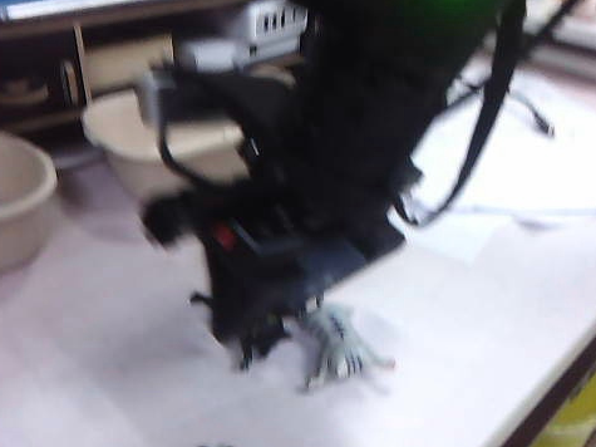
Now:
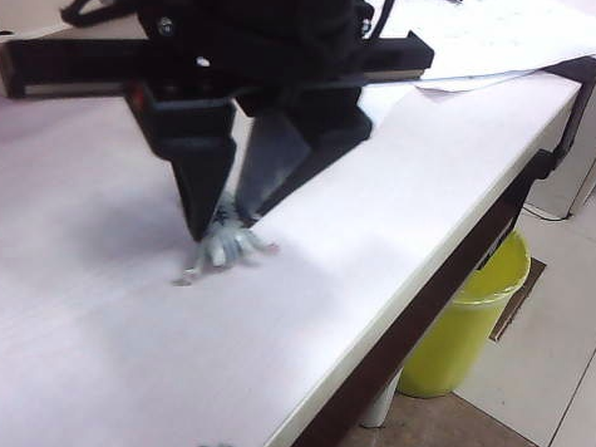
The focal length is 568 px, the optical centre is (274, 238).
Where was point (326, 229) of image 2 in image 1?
[430, 350]
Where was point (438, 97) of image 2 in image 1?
[535, 229]
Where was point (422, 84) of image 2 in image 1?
[518, 216]
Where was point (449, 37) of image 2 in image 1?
[544, 170]
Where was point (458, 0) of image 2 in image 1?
[551, 135]
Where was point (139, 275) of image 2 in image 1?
[257, 378]
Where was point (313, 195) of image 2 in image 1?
[416, 315]
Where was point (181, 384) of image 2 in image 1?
out of view
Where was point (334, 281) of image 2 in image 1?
[439, 404]
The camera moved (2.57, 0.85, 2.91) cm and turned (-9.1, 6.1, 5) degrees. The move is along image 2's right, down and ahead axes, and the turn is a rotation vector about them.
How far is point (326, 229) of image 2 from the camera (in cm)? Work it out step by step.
Same point in image 1: (430, 350)
Lens distortion: small
Corrected for the turn = (430, 350) rotated by (9.1, -6.1, -5) degrees = (369, 246)
Disparity in x = 369 - 326 = 43 px
Pixels from centre = 369 - 274 = 95 px
Depth = (focal length × move right - pixels from centre × move ahead) / disparity = (568 × 2.57 - 95 × 2.91) / 43 = (1459.76 - 276.45) / 43 = 1183.31 / 43 = 27.5 cm
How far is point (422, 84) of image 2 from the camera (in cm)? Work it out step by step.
Same point in image 1: (518, 216)
Lens distortion: small
Corrected for the turn = (518, 216) rotated by (9.1, -6.1, -5) degrees = (447, 109)
Disparity in x = 447 - 422 = 25 px
Pixels from centre = 447 - 274 = 173 px
Depth = (focal length × move right - pixels from centre × move ahead) / disparity = (568 × 2.57 - 173 × 2.91) / 25 = (1459.76 - 503.43) / 25 = 956.33 / 25 = 38.3 cm
